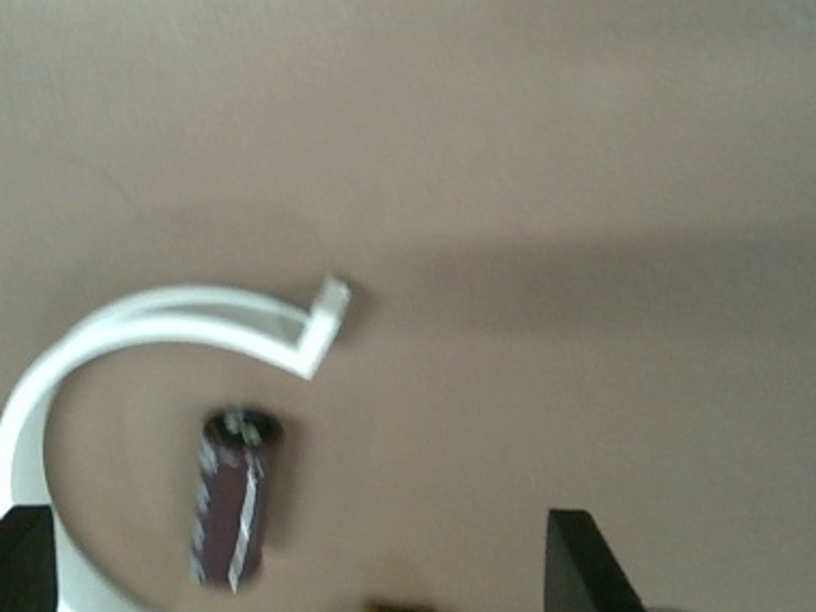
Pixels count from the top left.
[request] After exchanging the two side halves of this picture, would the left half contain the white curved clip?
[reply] no
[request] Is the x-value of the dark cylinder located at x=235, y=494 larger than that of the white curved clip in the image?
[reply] yes
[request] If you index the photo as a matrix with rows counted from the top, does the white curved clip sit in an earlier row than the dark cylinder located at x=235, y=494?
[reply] yes
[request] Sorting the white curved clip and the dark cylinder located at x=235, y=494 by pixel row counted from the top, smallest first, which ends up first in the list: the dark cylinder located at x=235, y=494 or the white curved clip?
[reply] the white curved clip
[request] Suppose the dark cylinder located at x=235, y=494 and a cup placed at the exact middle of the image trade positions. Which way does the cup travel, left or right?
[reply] left
